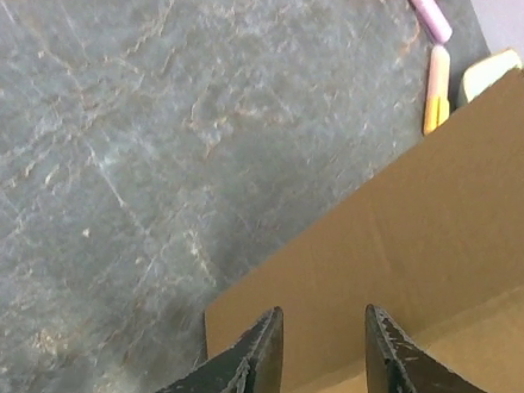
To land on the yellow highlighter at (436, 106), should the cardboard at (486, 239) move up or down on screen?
Up
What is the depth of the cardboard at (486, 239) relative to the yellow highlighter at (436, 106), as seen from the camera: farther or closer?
Closer
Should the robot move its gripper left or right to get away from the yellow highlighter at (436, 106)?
Left
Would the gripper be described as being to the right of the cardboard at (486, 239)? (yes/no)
No
